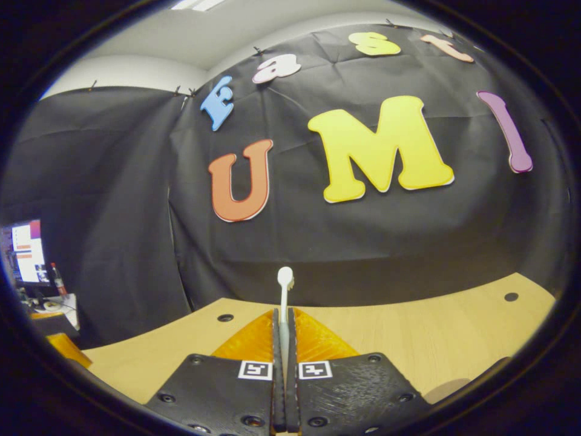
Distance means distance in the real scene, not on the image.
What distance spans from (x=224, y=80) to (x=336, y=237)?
1.129 m

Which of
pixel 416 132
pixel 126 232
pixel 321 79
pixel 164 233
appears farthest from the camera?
pixel 164 233

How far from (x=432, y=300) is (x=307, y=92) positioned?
0.898 m

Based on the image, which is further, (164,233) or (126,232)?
(164,233)

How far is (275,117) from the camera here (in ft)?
2.128

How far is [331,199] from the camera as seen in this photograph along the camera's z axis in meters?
0.548

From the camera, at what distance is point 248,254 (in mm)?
667

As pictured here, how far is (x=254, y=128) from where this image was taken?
69.1cm

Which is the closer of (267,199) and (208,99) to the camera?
(267,199)

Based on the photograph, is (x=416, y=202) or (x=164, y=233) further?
(x=164, y=233)

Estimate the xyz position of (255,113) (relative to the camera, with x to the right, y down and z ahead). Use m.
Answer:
(-0.141, -0.495, 0.692)

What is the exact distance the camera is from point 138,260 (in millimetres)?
656

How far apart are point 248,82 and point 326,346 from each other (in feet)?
3.549

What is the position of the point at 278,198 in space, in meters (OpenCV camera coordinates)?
(-0.040, -0.072, 0.624)

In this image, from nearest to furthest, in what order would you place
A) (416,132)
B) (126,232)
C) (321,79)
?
(416,132)
(321,79)
(126,232)

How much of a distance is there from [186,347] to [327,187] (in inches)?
25.20

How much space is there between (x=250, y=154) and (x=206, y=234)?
41.1cm

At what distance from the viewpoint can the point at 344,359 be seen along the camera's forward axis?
6.3cm

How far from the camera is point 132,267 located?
2.029 ft

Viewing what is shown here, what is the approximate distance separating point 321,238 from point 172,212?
0.746m

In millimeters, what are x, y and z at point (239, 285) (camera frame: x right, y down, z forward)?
(-197, 295, 689)

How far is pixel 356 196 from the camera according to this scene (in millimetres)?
511

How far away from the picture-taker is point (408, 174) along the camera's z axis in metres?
0.434
